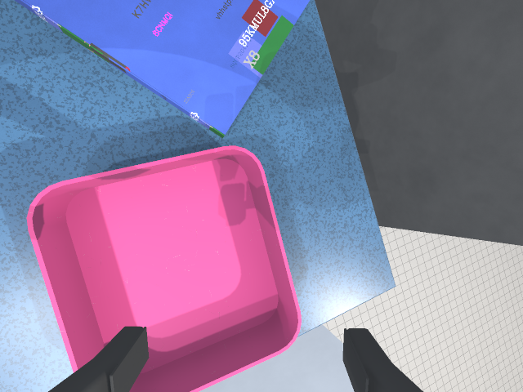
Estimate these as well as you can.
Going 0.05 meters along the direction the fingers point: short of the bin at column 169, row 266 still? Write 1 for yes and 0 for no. 1
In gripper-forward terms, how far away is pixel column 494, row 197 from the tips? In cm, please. 23.1 centimeters.
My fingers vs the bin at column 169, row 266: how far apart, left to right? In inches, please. Left by 3.0 inches.
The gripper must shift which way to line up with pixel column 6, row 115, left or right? Left.
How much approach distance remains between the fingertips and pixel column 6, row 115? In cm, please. 10.1 centimeters.
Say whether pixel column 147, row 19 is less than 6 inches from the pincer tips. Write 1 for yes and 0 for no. 0
